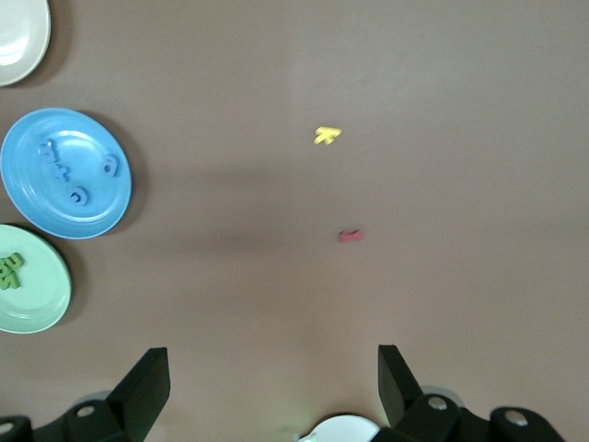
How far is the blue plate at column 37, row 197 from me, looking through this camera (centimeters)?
The blue plate at column 37, row 197 appears at a camera distance of 55.7 cm.
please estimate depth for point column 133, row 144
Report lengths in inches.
The camera sees point column 133, row 144 at a depth of 21.3 in.
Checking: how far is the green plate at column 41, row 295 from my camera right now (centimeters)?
From where the picture was taken, the green plate at column 41, row 295 is about 61.0 cm away.
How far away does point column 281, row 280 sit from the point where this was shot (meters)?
The range from the camera to point column 281, row 280 is 0.596 m.
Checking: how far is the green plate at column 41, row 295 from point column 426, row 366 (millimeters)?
Between the green plate at column 41, row 295 and point column 426, row 366, the distance is 686 mm.
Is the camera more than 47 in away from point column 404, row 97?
No.
